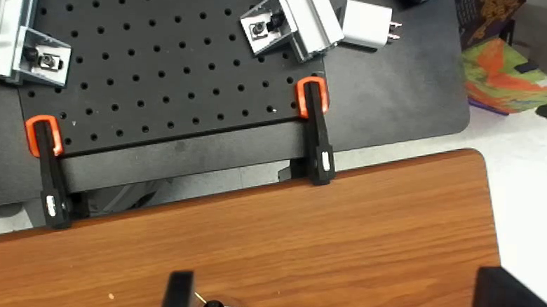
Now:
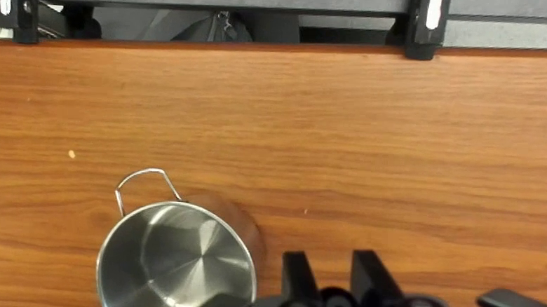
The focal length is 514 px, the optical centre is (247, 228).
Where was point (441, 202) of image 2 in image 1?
[358, 265]
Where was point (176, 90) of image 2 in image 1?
[176, 236]
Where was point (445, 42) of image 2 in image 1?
[332, 168]
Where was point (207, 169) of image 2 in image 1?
[208, 282]
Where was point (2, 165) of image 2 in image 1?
out of view
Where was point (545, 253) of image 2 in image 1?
[423, 279]
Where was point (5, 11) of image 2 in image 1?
[53, 214]
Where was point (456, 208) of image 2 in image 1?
[367, 266]
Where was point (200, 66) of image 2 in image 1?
[189, 217]
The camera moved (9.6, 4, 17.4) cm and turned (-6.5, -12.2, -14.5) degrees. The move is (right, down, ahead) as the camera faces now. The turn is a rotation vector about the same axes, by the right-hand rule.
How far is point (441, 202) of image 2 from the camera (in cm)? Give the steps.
In image 1: (358, 265)
Lens distortion: small
With the camera's turn undone = (358, 265) rotated by (6.5, 12.2, 14.5) degrees = (471, 250)
Parallax in y = 250 - 202 = 48 px
Pixels from centre = 250 - 228 = 22 px
Depth = (focal length × move down - pixels from centre × move ahead) / parallax = (514 × 4 - 22 × 17.4) / 48 = (2056 - 382.8) / 48 = 1673.2 / 48 = 34.9 cm
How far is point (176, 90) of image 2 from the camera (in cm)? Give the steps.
In image 1: (176, 236)
Lens distortion: small
With the camera's turn undone = (176, 236) rotated by (6.5, 12.2, 14.5) degrees = (292, 174)
Parallax in x = 292 - 176 = 116 px
Pixels from centre = 292 - 247 = 45 px
Depth = (focal length × move right - pixels from centre × move ahead) / parallax = (514 × 9.6 - 45 × 17.4) / 116 = (4934.4 - 783) / 116 = 4151.4 / 116 = 35.8 cm
